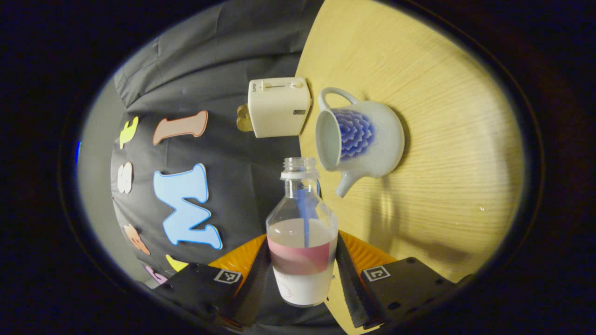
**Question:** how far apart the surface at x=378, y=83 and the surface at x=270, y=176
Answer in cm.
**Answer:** 46.0 cm

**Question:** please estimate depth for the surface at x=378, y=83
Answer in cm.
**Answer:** 12.3 cm

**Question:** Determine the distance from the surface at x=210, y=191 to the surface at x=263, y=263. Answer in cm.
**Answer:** 48.0 cm

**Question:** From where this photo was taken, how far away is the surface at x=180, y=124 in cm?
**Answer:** 49.1 cm

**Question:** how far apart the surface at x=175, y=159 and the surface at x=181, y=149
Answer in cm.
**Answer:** 5.4 cm

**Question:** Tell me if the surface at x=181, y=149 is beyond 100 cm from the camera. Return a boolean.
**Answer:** false

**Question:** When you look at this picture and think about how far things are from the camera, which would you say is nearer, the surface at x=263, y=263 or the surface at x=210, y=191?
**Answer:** the surface at x=263, y=263

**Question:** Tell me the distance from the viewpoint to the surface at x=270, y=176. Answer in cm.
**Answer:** 51.9 cm

